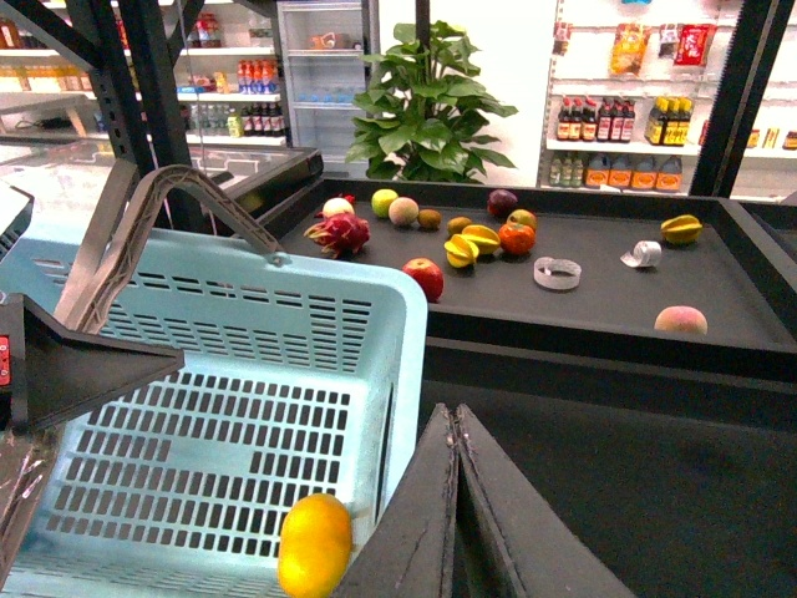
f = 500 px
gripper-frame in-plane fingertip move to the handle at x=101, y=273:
left: 18.1 centimeters, down: 5.7 centimeters
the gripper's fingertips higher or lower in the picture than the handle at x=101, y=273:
lower
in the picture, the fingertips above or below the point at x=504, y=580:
above
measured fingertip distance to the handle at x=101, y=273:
26.1 centimeters
